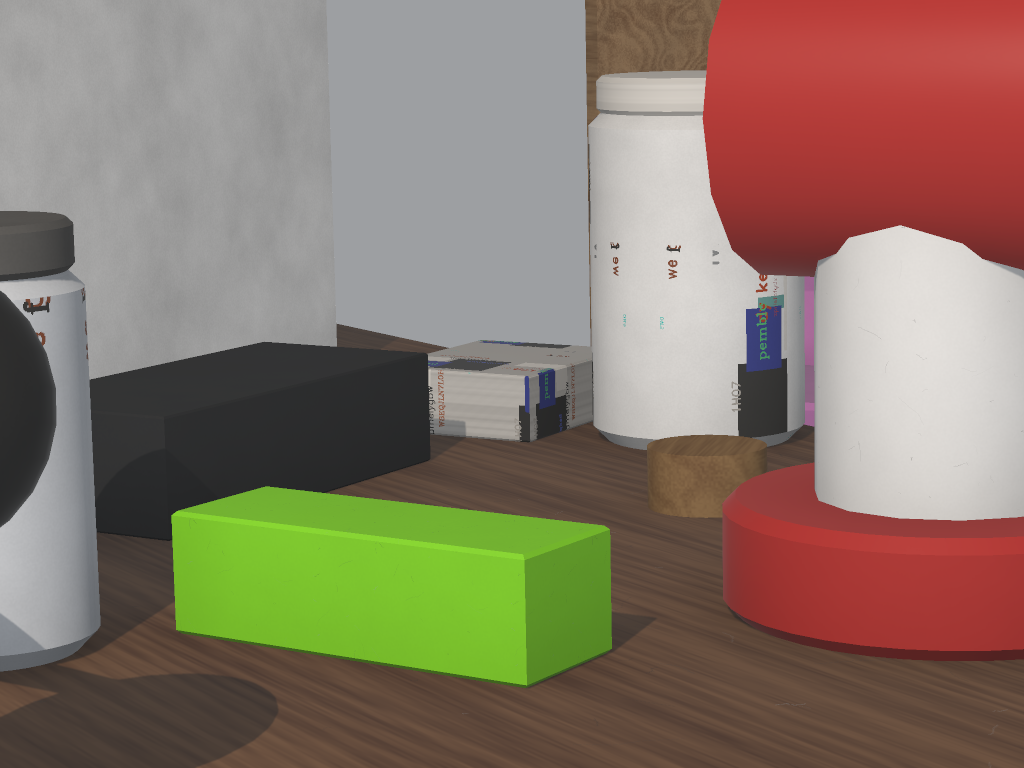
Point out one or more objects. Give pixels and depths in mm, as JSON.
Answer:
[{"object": "box", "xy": [509, 390], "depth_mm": 1077}, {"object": "block", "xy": [395, 583], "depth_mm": 725}]

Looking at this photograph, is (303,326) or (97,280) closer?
(97,280)

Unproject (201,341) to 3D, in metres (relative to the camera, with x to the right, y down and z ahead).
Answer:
(-0.137, -0.019, 1.150)

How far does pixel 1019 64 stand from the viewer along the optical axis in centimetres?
70.2

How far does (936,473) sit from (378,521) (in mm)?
160

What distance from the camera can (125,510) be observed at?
0.909 m

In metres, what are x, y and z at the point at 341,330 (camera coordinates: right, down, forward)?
(-0.093, -0.029, 1.429)

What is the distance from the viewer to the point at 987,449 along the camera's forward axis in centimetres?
74.1

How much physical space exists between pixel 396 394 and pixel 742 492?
256 millimetres

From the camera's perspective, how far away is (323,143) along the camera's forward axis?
124.5 cm

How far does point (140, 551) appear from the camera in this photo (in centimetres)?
88.6

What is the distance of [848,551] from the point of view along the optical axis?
72.7 centimetres

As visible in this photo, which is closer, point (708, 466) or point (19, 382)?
point (19, 382)

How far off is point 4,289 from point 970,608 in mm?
280

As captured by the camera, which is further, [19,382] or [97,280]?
[97,280]

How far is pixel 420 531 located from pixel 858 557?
0.123 meters

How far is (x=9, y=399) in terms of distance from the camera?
542 millimetres

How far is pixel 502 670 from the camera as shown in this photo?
709mm
